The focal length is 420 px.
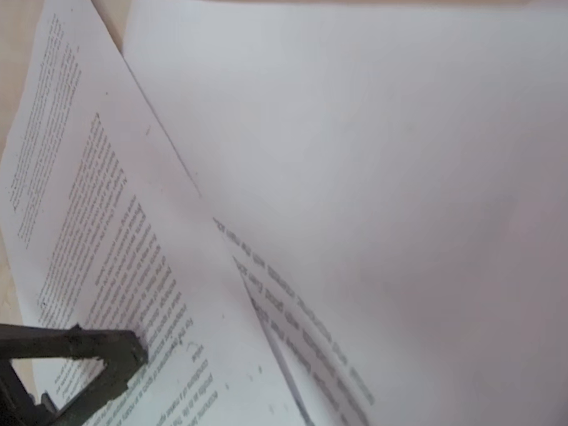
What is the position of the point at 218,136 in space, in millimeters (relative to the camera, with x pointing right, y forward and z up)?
(-23, 144, 24)

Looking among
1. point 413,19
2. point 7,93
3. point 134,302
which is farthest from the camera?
point 7,93

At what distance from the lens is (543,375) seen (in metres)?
0.077

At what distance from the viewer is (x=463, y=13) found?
90mm

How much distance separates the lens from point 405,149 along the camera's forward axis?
97 millimetres

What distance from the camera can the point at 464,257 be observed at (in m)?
0.087

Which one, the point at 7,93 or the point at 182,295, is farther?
the point at 7,93

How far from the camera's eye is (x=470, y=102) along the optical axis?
0.290ft

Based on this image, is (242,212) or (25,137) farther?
(25,137)

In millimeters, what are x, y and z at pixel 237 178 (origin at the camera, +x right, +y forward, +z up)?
(-16, 136, 10)

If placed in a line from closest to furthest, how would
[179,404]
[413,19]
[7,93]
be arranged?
[413,19] < [179,404] < [7,93]

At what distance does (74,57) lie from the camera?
0.236m

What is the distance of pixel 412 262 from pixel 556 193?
1.15 inches

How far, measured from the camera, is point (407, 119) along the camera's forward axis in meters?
0.097

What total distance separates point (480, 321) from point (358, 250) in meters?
0.030

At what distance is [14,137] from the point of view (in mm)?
315

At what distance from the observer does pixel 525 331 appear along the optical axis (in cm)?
8.0

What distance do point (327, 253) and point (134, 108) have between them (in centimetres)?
11.9

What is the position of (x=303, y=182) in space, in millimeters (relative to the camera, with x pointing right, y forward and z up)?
(5, 117, 7)

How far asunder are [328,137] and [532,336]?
62mm

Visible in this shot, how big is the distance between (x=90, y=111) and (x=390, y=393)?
0.640 feet

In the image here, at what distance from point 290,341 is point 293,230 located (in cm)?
2.9

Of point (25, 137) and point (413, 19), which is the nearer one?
point (413, 19)
